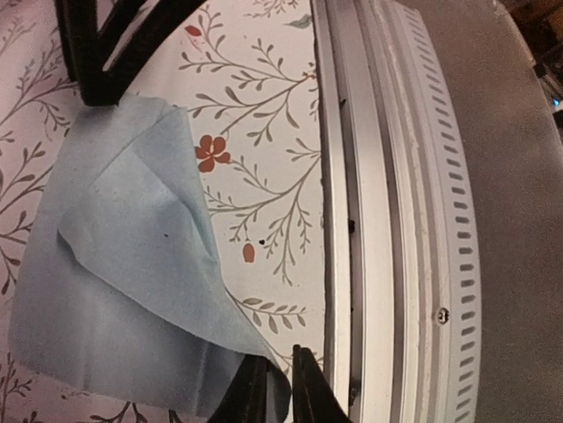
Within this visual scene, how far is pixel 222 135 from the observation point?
140mm

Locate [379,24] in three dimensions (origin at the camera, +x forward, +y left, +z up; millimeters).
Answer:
(208, -84, 152)

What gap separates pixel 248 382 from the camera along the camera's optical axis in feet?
0.237

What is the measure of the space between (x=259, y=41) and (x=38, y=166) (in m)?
0.139

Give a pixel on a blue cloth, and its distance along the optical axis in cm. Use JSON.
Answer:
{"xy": [123, 263], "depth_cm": 11.0}

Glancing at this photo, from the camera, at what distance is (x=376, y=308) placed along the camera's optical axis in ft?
0.481

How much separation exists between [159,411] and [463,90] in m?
0.327

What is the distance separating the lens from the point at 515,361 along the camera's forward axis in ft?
0.594

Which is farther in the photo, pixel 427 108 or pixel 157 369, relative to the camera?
pixel 427 108

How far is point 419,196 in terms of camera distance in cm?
17.4

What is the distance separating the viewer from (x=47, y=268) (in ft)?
0.322

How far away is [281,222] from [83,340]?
104 millimetres

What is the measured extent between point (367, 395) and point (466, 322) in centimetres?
9.0

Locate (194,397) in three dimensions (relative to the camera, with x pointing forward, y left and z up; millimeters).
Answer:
(107, 36, -80)

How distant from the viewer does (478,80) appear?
10.07 inches

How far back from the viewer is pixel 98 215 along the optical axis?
0.363 ft

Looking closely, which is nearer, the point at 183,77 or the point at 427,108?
the point at 183,77

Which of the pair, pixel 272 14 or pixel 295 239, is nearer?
pixel 295 239

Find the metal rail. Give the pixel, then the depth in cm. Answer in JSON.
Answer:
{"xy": [370, 219], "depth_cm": 15.8}
